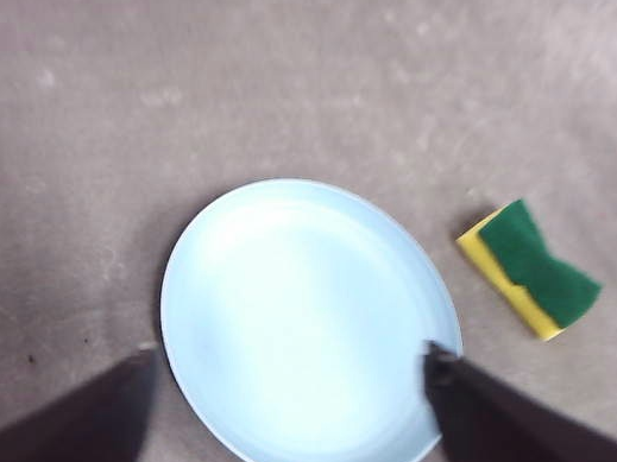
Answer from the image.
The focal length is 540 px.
What is the distance between the camera and point 429,158?
Answer:
49.9 cm
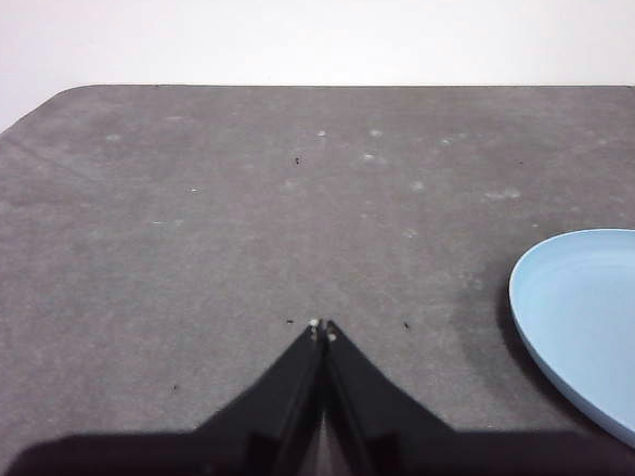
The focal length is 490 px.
What is the distance between the camera and point 630,44?
Answer:
74.0 cm
